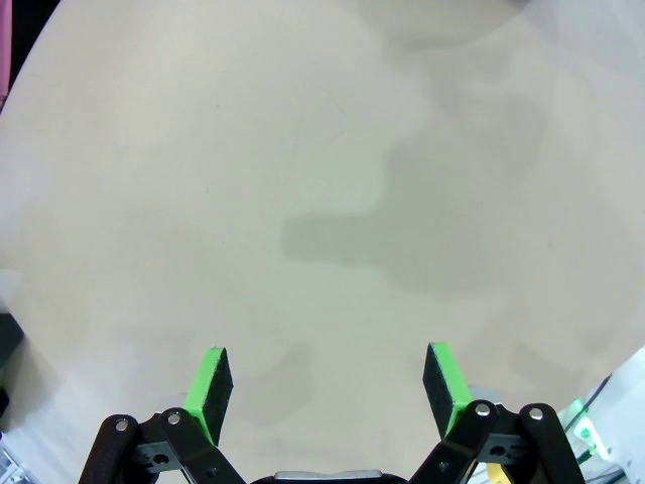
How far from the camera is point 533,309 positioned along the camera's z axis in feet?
0.776

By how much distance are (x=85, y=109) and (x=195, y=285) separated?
18.1cm

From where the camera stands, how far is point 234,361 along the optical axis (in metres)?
0.293

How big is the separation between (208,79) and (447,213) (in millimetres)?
188

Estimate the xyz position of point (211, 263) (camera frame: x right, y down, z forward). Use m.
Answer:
(-0.084, 0.011, 0.269)

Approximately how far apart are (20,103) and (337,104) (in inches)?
12.79

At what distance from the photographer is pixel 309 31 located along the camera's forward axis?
0.689 feet

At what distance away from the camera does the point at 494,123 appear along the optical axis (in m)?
0.207

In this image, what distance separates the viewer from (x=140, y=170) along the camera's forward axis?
258mm

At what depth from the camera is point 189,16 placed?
0.217 meters

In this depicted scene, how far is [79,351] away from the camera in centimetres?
33.4

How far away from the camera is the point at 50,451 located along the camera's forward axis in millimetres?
442

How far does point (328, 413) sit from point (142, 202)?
233 mm

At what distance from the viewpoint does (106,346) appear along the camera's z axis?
12.60 inches

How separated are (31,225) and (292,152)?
0.293 m

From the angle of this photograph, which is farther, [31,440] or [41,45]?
[31,440]

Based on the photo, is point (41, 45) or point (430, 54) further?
point (41, 45)

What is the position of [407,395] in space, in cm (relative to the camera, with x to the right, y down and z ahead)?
(6.9, 11.8, 27.5)

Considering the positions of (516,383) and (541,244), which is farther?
(516,383)

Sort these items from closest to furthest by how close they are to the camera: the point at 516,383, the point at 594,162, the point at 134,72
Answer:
the point at 594,162
the point at 134,72
the point at 516,383

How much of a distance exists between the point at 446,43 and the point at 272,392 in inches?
11.68

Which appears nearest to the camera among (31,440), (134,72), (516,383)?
(134,72)

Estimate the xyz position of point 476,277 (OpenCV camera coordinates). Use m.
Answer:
(0.106, 0.020, 0.238)
